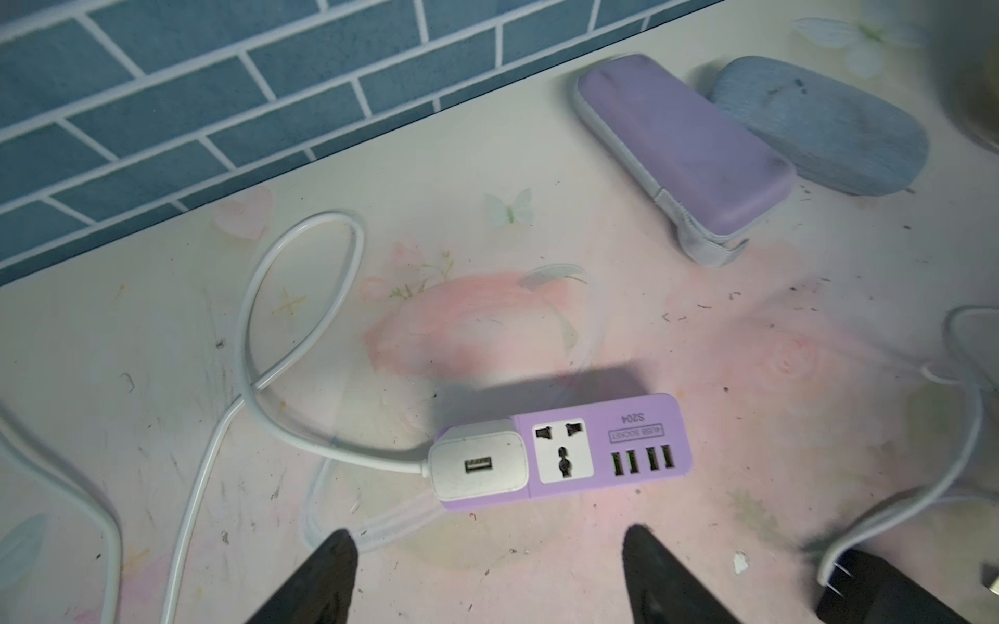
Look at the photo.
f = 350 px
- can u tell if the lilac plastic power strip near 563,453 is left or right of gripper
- Right
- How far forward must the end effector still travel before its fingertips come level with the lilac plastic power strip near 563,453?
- 10.1 cm
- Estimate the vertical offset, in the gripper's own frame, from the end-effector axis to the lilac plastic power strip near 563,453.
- 7.2 cm down
